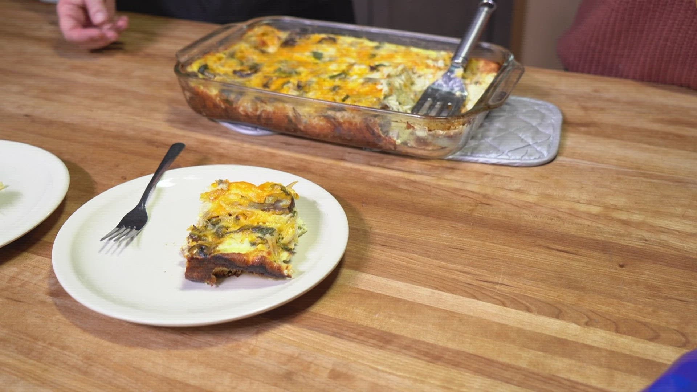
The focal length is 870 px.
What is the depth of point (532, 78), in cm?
106.7
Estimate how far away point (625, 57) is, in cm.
110.8
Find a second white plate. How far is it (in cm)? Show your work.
Pixel: (164, 264)
Opposite edges: (53, 264), (348, 236)
Size in the image = √((348 - 53)² + (264 - 236)²) = 296 px
Physical size ≈ 25.1 cm
Distance = focal length × physical size / size in the image = 870 × 25.1 / 296 = 73.8 cm
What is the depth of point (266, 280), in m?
0.717
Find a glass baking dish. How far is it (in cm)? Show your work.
Pixel: (341, 114)
Opposite edges: (180, 80), (497, 105)
Size in the image = √((497 - 180)² + (105 - 80)²) = 318 px
Physical size ≈ 32.8 cm
Distance = focal length × physical size / size in the image = 870 × 32.8 / 318 = 89.7 cm
